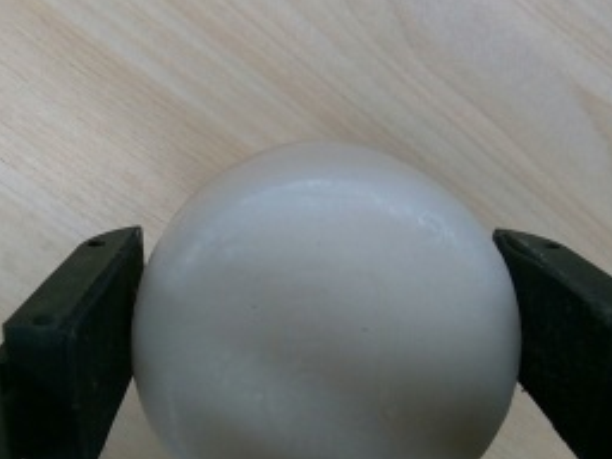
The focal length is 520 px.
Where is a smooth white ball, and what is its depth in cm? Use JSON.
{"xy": [326, 331], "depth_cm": 7.0}
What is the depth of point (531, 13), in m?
0.142
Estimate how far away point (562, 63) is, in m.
0.145
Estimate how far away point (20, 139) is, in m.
0.148
